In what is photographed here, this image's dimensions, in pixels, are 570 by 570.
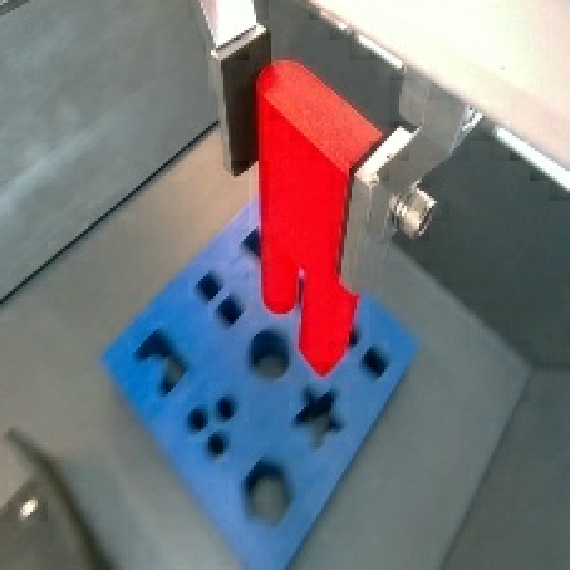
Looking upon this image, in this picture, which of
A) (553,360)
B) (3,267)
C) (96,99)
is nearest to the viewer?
(553,360)

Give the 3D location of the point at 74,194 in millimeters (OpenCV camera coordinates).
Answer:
(-270, -87, 495)

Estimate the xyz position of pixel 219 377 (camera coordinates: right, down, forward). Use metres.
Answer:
(-0.063, 0.068, 0.380)

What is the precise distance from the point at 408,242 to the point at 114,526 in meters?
0.404

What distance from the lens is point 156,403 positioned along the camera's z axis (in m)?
0.368

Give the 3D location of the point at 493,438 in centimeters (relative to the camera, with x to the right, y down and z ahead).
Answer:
(22.0, 12.2, 41.4)

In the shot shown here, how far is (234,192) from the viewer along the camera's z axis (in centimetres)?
54.2

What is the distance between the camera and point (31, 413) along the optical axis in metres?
0.409

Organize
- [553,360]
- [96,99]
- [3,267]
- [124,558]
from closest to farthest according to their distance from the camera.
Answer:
[124,558] → [553,360] → [3,267] → [96,99]

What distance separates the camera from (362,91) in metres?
0.458

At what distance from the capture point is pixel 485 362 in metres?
0.448

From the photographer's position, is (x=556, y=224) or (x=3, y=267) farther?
(x=3, y=267)

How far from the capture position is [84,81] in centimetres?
49.8

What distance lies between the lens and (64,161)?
488 millimetres

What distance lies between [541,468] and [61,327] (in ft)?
1.690

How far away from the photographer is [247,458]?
35.0 centimetres

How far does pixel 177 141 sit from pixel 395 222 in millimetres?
507

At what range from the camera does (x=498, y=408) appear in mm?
427

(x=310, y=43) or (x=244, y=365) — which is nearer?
(x=244, y=365)

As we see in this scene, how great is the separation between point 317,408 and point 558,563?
21.3 centimetres

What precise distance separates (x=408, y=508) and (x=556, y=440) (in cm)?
14.9

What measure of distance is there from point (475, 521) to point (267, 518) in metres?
0.197

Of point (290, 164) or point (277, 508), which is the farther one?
point (277, 508)
